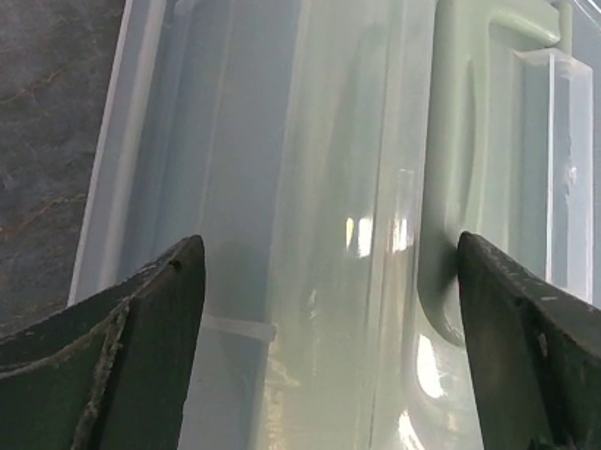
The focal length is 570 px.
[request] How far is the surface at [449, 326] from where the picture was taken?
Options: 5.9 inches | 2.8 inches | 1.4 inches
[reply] 5.9 inches
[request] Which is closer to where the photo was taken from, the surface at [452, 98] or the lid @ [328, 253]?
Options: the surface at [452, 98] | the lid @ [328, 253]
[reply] the lid @ [328, 253]
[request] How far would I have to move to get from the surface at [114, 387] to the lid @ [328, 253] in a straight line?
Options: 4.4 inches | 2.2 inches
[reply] 2.2 inches
